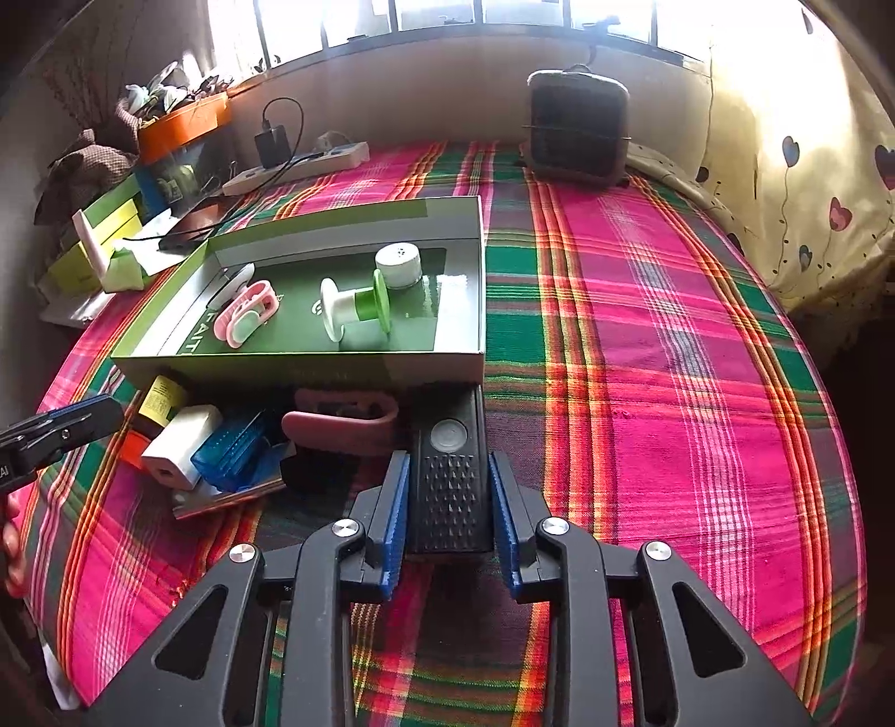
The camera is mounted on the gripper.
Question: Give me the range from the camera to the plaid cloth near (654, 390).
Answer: Maybe 14.4 centimeters.

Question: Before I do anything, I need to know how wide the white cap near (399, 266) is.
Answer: 2.4 centimeters, roughly.

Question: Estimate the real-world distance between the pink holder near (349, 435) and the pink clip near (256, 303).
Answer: approx 12.2 centimeters

